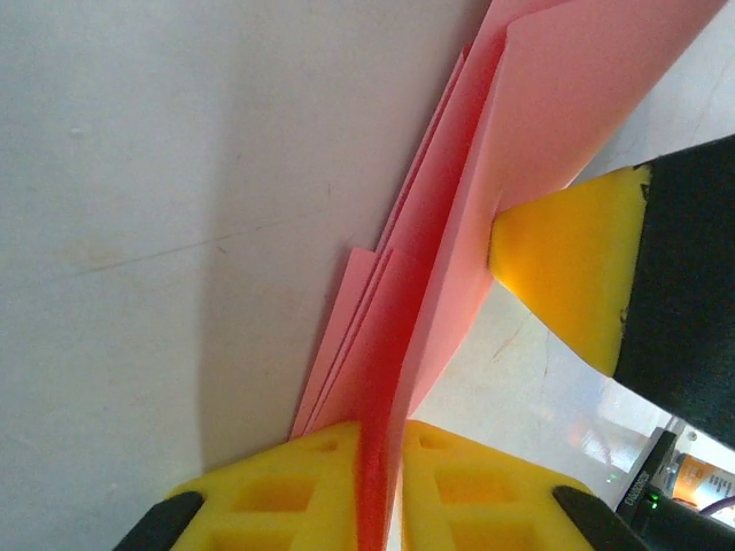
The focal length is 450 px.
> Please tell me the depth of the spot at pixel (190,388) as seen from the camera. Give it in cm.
7 cm.
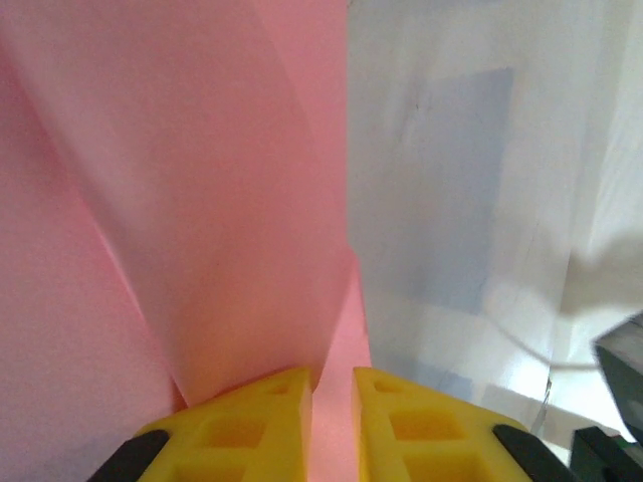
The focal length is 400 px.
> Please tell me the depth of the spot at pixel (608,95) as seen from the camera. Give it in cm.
53 cm.
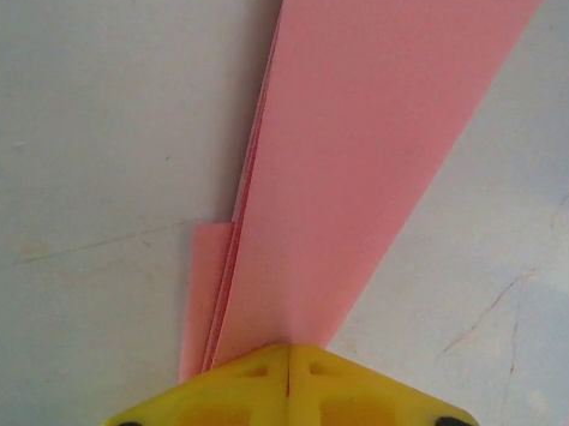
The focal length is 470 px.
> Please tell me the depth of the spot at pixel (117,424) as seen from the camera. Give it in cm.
6 cm.
